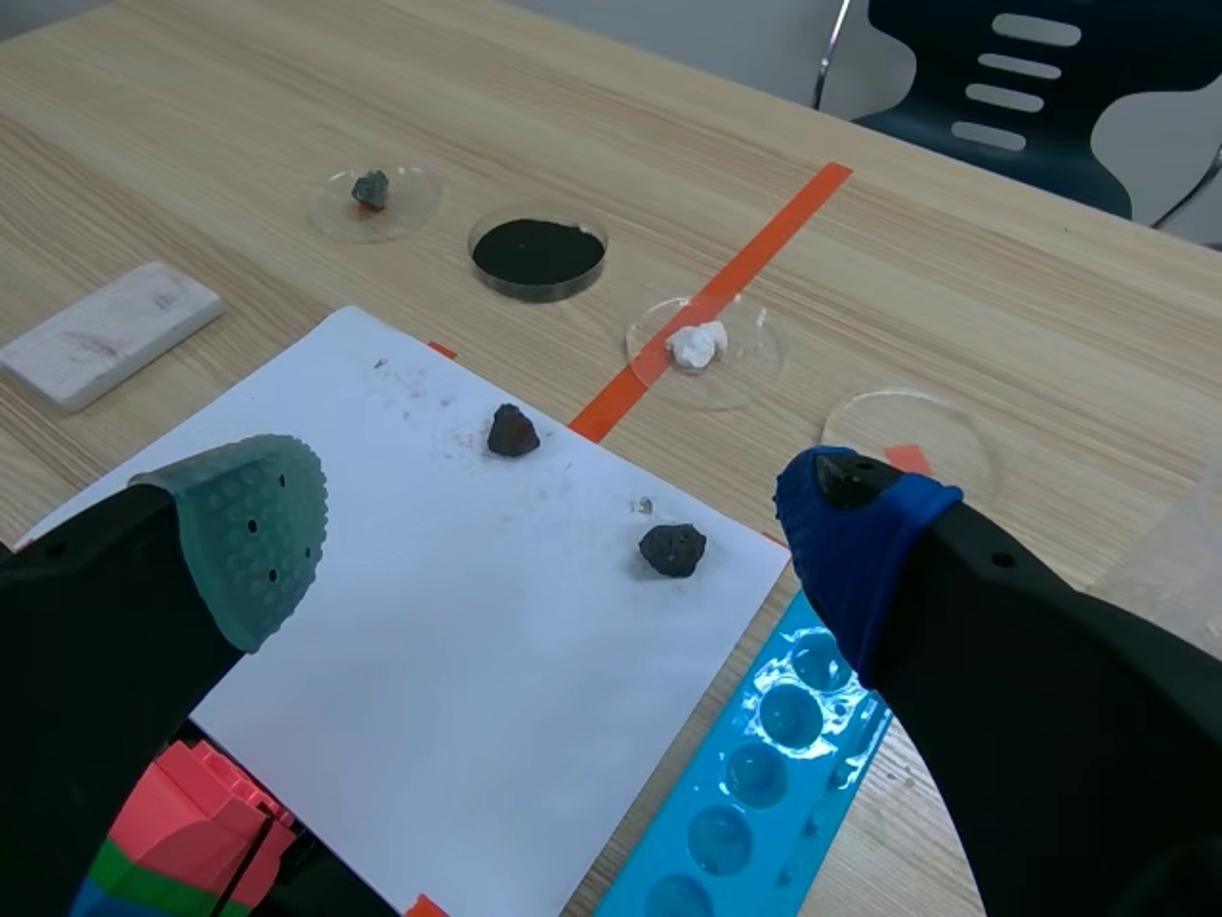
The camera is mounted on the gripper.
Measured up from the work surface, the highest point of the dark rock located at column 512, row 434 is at 0.017 m.
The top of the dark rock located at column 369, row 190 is 0.019 m above the work surface.
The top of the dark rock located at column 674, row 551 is 0.018 m above the work surface.
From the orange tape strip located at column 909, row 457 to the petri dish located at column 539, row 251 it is 0.263 m.
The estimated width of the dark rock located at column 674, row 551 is 0.025 m.
